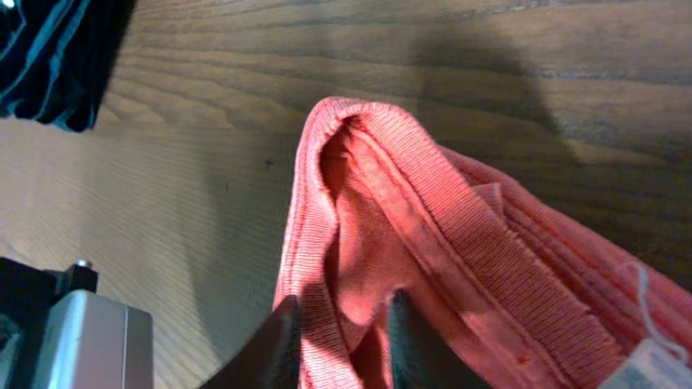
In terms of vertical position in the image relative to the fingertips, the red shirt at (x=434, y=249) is further up.
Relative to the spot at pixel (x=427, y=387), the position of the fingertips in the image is higher.
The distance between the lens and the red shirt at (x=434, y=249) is 91 mm.
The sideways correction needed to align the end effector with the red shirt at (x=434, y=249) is 24 mm right.
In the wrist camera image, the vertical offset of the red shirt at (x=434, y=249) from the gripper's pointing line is 20 mm up.
